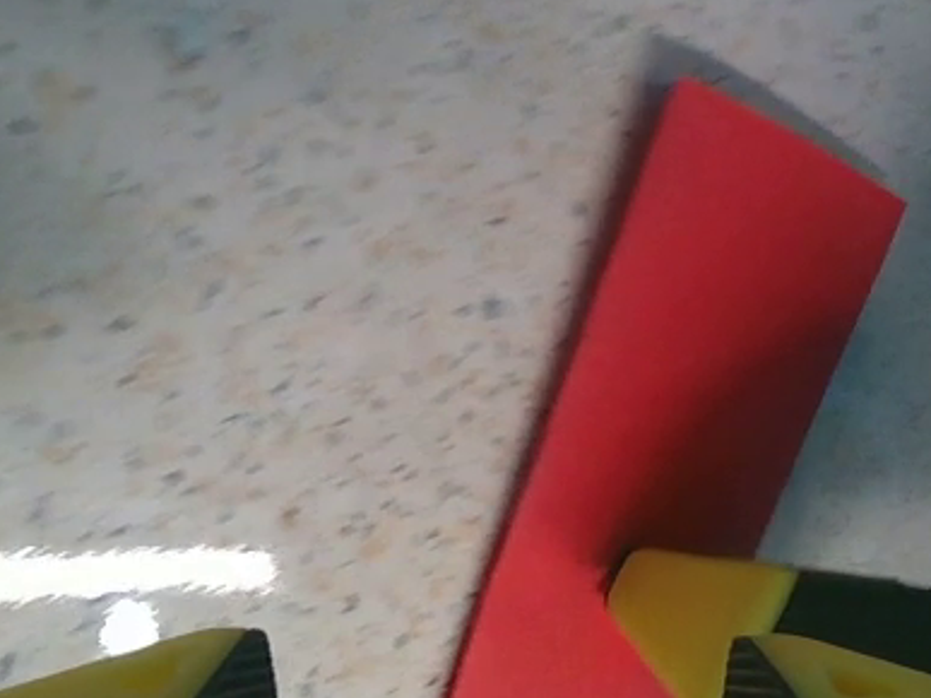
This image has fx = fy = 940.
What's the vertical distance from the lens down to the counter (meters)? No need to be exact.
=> 0.13
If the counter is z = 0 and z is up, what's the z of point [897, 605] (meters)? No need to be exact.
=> 0.06
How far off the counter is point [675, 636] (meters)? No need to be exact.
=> 0.03
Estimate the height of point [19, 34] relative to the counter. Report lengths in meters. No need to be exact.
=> 0.00
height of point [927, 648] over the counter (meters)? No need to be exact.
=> 0.07
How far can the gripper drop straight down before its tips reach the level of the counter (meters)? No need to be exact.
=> 0.07
